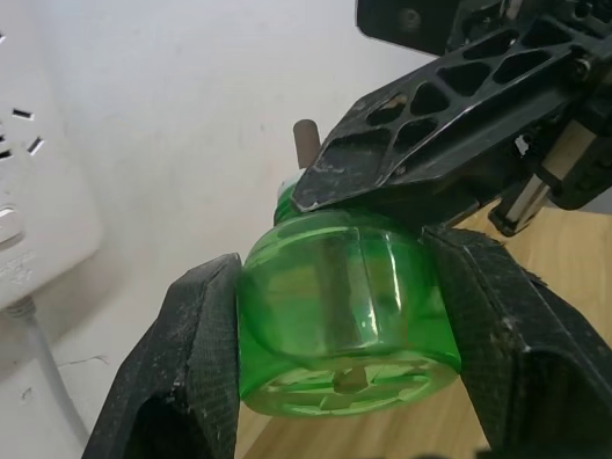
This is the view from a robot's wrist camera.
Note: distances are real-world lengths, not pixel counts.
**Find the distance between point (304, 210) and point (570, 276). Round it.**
I get 0.43 m.

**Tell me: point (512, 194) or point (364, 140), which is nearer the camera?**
I'd say point (364, 140).

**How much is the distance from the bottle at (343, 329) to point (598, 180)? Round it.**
It's about 0.08 m.

